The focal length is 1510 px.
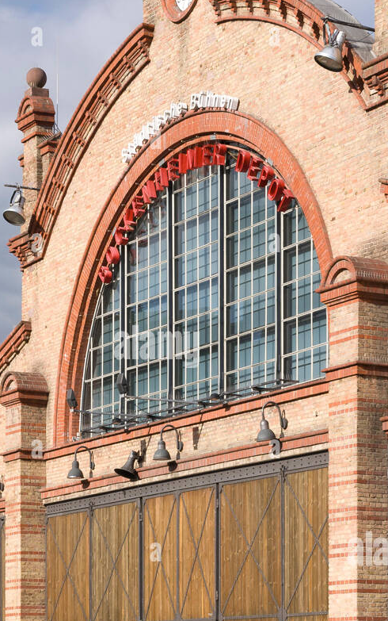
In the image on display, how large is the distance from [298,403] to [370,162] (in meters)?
4.24

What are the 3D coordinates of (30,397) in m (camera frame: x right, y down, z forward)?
(-3.75, 2.00, 34.64)

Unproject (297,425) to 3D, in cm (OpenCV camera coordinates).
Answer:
(177, 197, 2592)

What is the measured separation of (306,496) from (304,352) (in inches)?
107

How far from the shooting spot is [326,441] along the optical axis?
2489 centimetres

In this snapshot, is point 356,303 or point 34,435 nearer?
point 356,303

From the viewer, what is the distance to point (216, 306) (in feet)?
96.5

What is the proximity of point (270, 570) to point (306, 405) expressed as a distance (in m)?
2.97

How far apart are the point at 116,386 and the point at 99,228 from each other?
11.7 ft

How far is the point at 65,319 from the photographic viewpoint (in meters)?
34.4

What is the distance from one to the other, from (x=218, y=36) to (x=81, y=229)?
6624mm

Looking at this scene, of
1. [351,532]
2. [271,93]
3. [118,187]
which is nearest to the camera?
[351,532]

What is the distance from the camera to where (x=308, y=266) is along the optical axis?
2691 centimetres

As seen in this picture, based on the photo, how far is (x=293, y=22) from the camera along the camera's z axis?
2739cm

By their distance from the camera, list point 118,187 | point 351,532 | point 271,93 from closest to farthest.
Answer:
1. point 351,532
2. point 271,93
3. point 118,187

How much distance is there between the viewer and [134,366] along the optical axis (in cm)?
3221

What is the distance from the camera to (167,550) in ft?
96.2

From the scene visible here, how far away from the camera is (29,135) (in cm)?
3716

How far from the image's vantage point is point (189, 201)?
30.8m

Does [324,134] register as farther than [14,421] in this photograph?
No

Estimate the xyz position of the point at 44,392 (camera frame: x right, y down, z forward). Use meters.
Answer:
(-3.43, 1.87, 34.66)

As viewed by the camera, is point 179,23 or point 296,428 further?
point 179,23

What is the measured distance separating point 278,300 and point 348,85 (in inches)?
161
